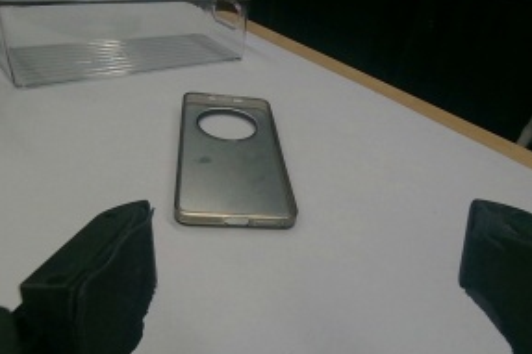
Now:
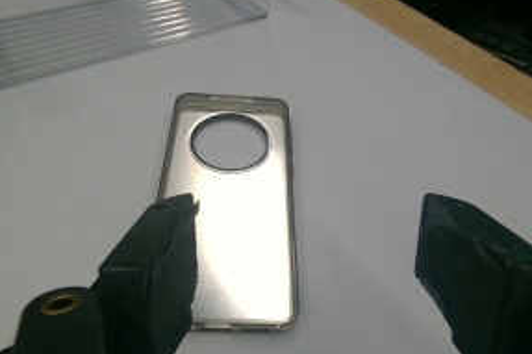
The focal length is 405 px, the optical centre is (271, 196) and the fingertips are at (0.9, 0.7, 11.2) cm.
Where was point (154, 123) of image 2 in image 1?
[166, 112]
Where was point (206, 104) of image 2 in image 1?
[206, 102]
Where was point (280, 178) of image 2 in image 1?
[269, 146]
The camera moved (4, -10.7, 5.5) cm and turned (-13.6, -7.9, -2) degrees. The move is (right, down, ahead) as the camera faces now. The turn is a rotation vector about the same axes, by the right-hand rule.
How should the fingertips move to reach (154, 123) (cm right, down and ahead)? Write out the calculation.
Match in image 1: (166, 112)
Lens distortion: small
Corrected for the turn = (166, 112) rotated by (13.6, 7.9, 2) degrees = (223, 5)
Shift in y = 5 - 123 = -118 px
Pixels from centre = 5 - 196 = -191 px
Depth = (focal length * move down - pixels from centre * move ahead) / shift = (405 * (-10.7) - (-191) * 5.5) / (-118) = (-4333.5 - (-1050.5)) / (-118) = -3283 / (-118) = 27.8 cm
Right of the camera = (x - centre x) * depth / focal length = (154 - 271) * 27.8 / 405 = -8.0 cm
Down from the camera = (y - centre y) * depth / focal length = (123 - 196) * 27.8 / 405 = -5.0 cm
Offset = (right, down, depth) - fingertips = (-8.0, -5.0, 27.8) - (0.9, 0.7, 11.2) = (-8.9, -5.7, 16.6) cm
If I closed now, would that point be between the fingertips? no
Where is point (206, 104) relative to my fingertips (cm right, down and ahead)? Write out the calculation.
Match in image 1: (206, 102)
Lens distortion: small
Corrected for the turn = (206, 102) rotated by (13.6, 7.9, 2) degrees = (265, -7)
Shift in y = -7 - 104 = -111 px
Pixels from centre = -7 - 196 = -203 px
Depth = (focal length * move down - pixels from centre * move ahead) / shift = (405 * (-10.7) - (-203) * 5.5) / (-111) = (-4333.5 - (-1116.5)) / (-111) = -3217 / (-111) = 29.0 cm
Right of the camera = (x - centre x) * depth / focal length = (206 - 271) * 29.0 / 405 = -4.7 cm
Down from the camera = (y - centre y) * depth / focal length = (104 - 196) * 29.0 / 405 = -6.6 cm
Offset = (right, down, depth) - fingertips = (-4.7, -6.6, 29.0) - (0.9, 0.7, 11.2) = (-5.6, -7.3, 17.8) cm
If I closed now, would that point be between the fingertips? no
